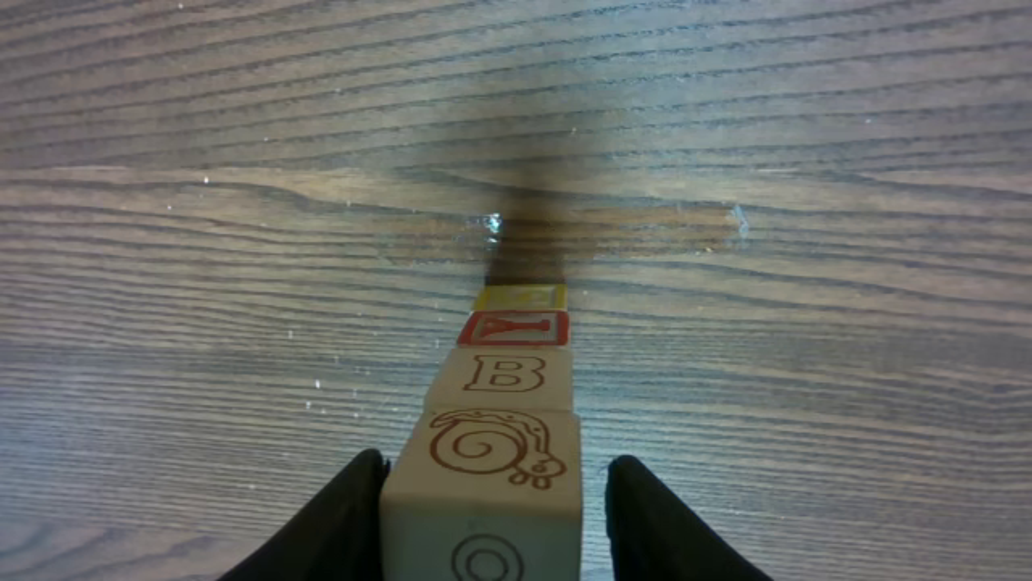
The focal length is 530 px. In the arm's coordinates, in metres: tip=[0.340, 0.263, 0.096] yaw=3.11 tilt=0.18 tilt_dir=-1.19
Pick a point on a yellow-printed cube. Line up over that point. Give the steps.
Yellow-printed cube: at (513, 297)
Where the gripper would land: (510, 480)
Gap right in the image ≈ -0.006 m
Gap up in the image ≈ 0.010 m
Image right, in the arm's axes = (cos(yaw), sin(yaw)) = (cos(3.11), sin(3.11)) = (-1.000, 0.032)
Image up, in the arm's axes = (-sin(yaw), cos(yaw)) = (-0.032, -1.000)
Move = gap right * image right + gap up * image up = -0.006 * (-1.000, 0.032) + 0.010 * (-0.032, -1.000) = (0.006, -0.010) m
Target = tip + move = (0.340, 0.263) + (0.006, -0.010) = (0.346, 0.253) m
Length of the move = sqrt(0.006^2 + (-0.010)^2) = 0.012 m
Lined up before the move (within 0.02 m)? 0.012 < 0.02, so yes
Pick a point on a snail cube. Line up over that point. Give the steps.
Snail cube: at (481, 489)
Where the gripper would land: (510, 480)
Gap right in the image ≈ -0.002 m
Gap up in the image ≈ 0.011 m
Image right, in the arm's axes = (cos(yaw), sin(yaw)) = (cos(3.11), sin(3.11)) = (-1.000, 0.032)
Image up, in the arm's axes = (-sin(yaw), cos(yaw)) = (-0.032, -1.000)
Move = gap right * image right + gap up * image up = -0.002 * (-1.000, 0.032) + 0.011 * (-0.032, -1.000) = (0.002, -0.011) m
Target = tip + move = (0.340, 0.263) + (0.002, -0.011) = (0.342, 0.252) m
Length of the move = sqrt(0.002^2 + (-0.011)^2) = 0.011 m
Lined up before the move (within 0.02 m)? 0.011 < 0.02, so yes
